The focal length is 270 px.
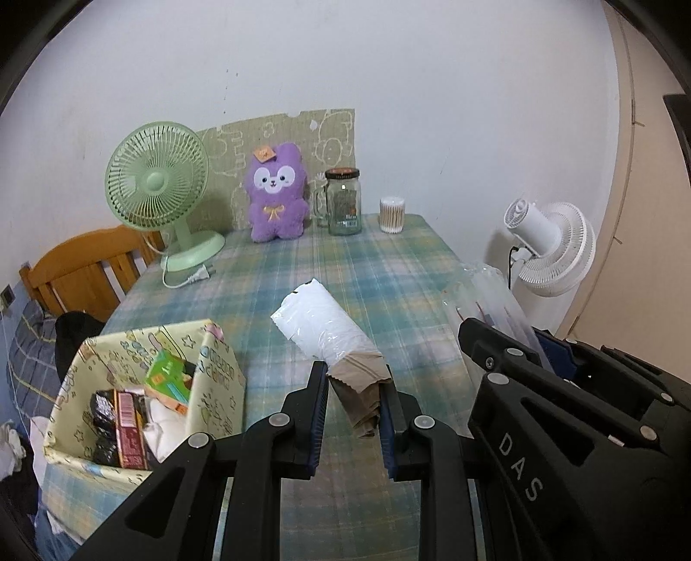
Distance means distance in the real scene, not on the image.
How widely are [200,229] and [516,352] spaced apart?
2.430 feet

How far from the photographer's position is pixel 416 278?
431 millimetres

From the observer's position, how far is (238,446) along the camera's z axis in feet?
0.223

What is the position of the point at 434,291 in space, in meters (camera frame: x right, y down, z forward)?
(0.134, -0.017, 0.401)

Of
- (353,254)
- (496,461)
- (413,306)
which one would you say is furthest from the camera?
(353,254)

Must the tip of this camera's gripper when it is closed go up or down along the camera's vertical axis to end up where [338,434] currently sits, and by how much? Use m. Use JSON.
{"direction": "down", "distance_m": 0.092}

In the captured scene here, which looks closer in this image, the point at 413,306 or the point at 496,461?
the point at 496,461

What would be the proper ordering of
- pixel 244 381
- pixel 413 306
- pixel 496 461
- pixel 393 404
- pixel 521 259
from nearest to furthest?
pixel 496 461 → pixel 393 404 → pixel 244 381 → pixel 413 306 → pixel 521 259

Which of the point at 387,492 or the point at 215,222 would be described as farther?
the point at 215,222

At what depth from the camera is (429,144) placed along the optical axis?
1.842ft

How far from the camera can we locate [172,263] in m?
0.497

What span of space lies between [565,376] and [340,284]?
36.0 cm

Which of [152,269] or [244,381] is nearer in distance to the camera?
[244,381]

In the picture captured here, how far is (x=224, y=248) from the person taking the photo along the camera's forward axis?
1.825 feet

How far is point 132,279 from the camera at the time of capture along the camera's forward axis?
636 millimetres

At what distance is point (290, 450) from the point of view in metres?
0.068

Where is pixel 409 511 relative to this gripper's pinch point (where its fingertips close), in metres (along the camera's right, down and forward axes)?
(0.051, 0.141, 0.037)

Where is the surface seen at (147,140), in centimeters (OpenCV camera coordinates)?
(-35.4, -28.5, 29.9)

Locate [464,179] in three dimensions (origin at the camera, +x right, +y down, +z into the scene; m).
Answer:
(0.317, -0.337, 0.625)

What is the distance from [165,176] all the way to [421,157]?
0.576 m

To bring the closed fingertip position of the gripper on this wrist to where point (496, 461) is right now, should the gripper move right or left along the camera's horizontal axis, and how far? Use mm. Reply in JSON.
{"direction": "right", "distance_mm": 39}

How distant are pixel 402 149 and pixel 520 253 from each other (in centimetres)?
41.4

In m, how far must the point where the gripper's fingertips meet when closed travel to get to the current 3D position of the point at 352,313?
0.240

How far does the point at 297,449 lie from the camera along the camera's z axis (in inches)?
2.71

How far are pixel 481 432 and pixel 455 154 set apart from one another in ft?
2.332

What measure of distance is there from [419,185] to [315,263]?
0.372 metres

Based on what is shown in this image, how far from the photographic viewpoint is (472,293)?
138 millimetres
